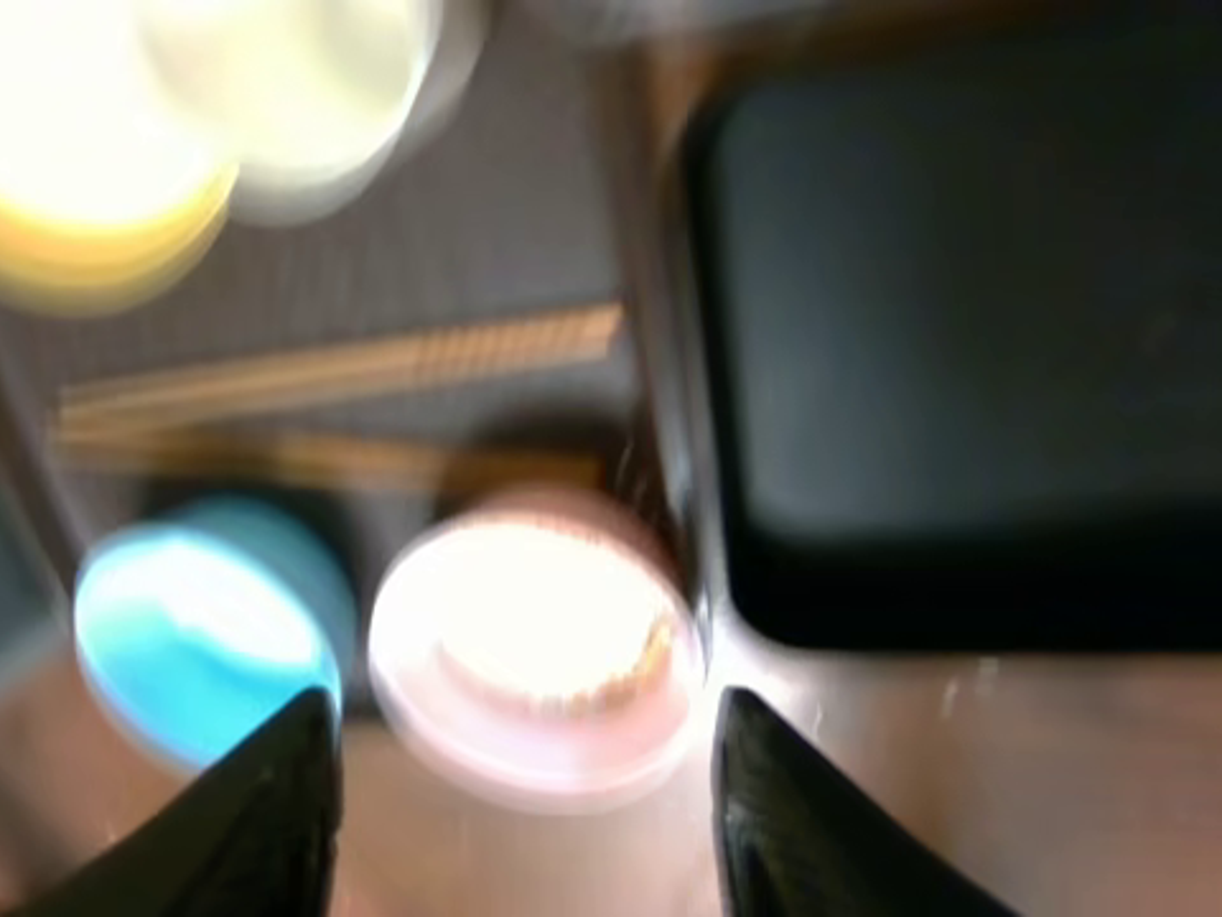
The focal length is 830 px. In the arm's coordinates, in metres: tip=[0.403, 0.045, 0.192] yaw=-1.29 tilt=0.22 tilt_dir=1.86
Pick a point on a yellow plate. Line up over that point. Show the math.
Yellow plate: at (11, 141)
Going straight down, the gripper lands at: (651, 313)
Gap right in the image ~ -0.234 m
Gap up in the image ~ 0.050 m
Image right, in the arm's axes = (cos(yaw), sin(yaw)) = (cos(-1.29), sin(-1.29)) = (0.277, -0.961)
Image up, in the arm's axes = (-sin(yaw), cos(yaw)) = (0.961, 0.277)
Move = gap right * image right + gap up * image up = -0.234 * (0.277, -0.961) + 0.050 * (0.961, 0.277) = (-0.017, 0.239) m
New position = tip + move = (0.403, 0.045) + (-0.017, 0.239) = (0.386, 0.284) m
Length of the move = sqrt((-0.017)**2 + 0.239**2) = 0.240 m
Lined up before the move (within 0.02 m)? 0.240 >= 0.02, so no
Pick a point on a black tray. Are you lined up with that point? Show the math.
Black tray: at (1014, 217)
Going straight down, the gripper lands at: (651, 313)
Gap right in the image ~ 0.102 m
Gap up in the image ~ 0.035 m
Image right, in the arm's axes = (cos(yaw), sin(yaw)) = (cos(-1.29), sin(-1.29)) = (0.277, -0.961)
Image up, in the arm's axes = (-sin(yaw), cos(yaw)) = (0.961, 0.277)
Move = gap right * image right + gap up * image up = 0.102 * (0.277, -0.961) + 0.035 * (0.961, 0.277) = (0.062, -0.088) m
New position = tip + move = (0.403, 0.045) + (0.062, -0.088) = (0.465, -0.043) m
Length of the move = sqrt(0.062**2 + (-0.088)**2) = 0.108 m
Lined up (within 0.02 m)? 0.108 >= 0.02, so no
